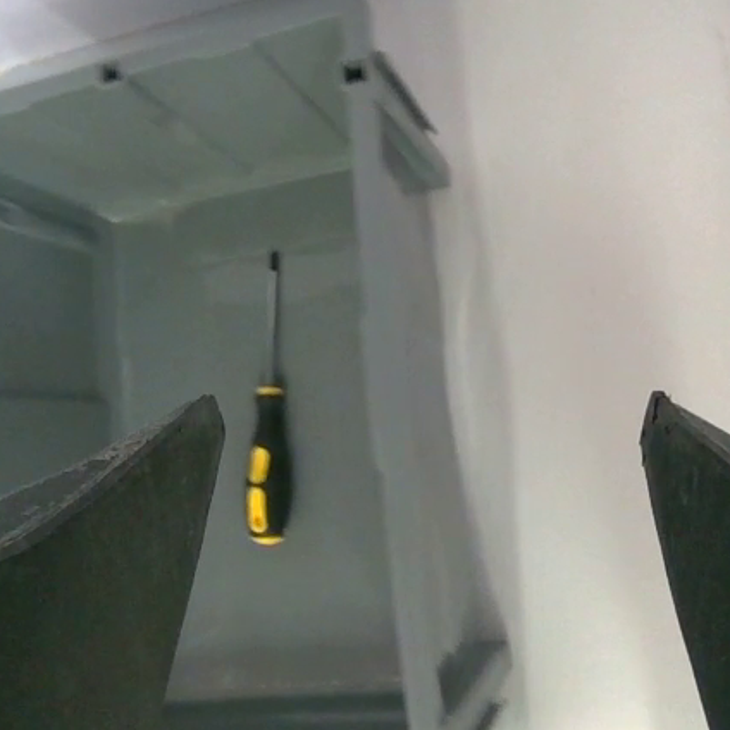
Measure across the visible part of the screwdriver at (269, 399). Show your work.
Actual size: about 20.3 cm
Edges: (269, 255), (269, 544)
Size in pixels = 544 - 255 = 289 px
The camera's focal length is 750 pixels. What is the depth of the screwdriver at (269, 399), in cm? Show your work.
Depth = focal length * actual size / size in pixels = 750 * 20.3 / 289 = 52.7 cm
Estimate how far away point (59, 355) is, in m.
0.51
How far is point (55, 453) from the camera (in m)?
0.49
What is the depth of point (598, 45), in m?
0.50
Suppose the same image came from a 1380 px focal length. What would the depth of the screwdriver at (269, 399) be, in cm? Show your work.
Depth = focal length * actual size / size in pixels = 1380 * 20.3 / 289 = 96.9 cm
